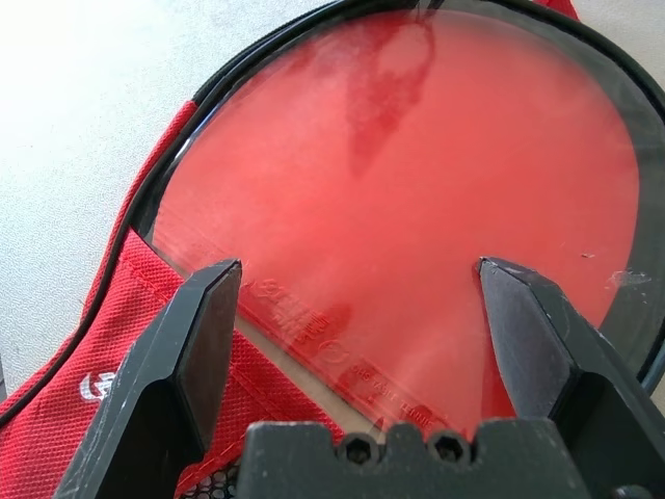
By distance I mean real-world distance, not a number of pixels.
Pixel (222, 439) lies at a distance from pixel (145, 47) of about 6.8 inches.
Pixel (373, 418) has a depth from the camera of 4.8 inches.
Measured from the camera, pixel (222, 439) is 4.5 inches away.
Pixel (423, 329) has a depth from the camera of 5.1 inches.
